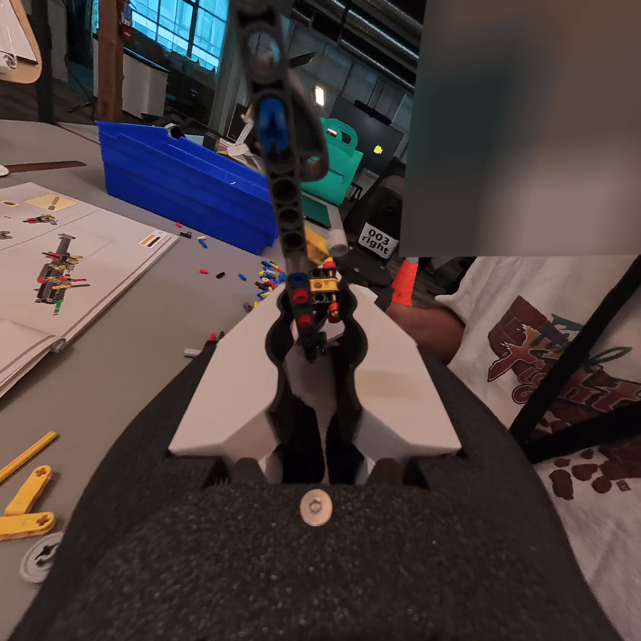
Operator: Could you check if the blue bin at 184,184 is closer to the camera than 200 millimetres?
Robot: No.
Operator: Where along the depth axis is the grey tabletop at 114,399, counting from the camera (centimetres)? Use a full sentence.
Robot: The distance between the lens and the grey tabletop at 114,399 is 20.4 centimetres.
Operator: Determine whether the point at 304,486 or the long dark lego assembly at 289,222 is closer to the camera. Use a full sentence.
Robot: Comparing the point at 304,486 with the long dark lego assembly at 289,222, the nearer to the camera is the point at 304,486.
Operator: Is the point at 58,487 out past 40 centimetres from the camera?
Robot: No.
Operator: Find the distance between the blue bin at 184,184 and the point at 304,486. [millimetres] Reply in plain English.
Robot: Straight-line distance, the blue bin at 184,184 to the point at 304,486: 508 millimetres.
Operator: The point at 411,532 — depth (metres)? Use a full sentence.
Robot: The point at 411,532 sits 0.047 metres from the camera.
